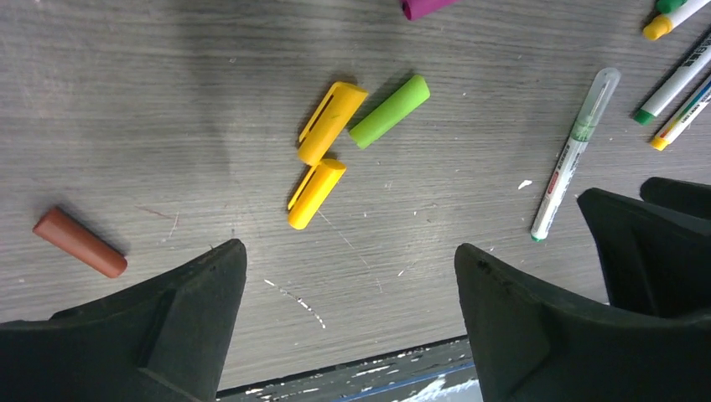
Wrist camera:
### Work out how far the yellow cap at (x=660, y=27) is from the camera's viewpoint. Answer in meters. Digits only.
0.188

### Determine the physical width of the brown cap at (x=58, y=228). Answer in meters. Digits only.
0.012

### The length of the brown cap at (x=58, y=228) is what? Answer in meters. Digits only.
0.041

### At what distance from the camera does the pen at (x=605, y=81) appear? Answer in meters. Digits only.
0.204

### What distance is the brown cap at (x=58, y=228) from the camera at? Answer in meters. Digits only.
0.149

